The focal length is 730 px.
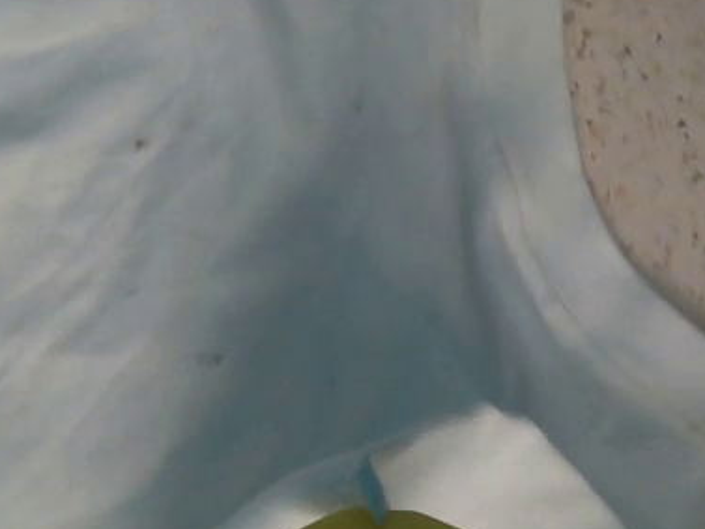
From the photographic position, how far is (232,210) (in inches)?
8.38

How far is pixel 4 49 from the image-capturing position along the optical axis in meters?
0.212

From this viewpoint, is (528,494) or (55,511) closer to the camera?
(528,494)

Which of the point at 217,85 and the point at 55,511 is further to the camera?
the point at 55,511

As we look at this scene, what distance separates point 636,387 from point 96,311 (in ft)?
0.528

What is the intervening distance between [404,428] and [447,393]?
17 millimetres

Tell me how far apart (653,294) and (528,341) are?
0.038m

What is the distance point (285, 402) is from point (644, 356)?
106 mm

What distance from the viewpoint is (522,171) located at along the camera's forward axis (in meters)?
0.205

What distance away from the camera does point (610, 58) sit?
7.85 inches

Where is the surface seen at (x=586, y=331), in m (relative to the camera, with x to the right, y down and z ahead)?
(0.067, 0.019, 0.209)

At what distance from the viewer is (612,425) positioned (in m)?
0.212

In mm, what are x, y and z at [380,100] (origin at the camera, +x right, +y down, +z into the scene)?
(8, -46, 206)

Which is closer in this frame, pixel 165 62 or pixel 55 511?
pixel 165 62

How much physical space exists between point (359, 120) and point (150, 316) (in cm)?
8.5

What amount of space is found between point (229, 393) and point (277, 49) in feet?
0.331

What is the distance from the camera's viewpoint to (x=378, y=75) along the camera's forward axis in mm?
205

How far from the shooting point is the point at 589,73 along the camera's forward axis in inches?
7.88

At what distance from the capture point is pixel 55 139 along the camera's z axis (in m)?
0.215

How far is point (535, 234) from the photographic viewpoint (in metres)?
0.207

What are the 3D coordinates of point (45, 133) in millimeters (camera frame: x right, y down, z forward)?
(-89, -38, 214)
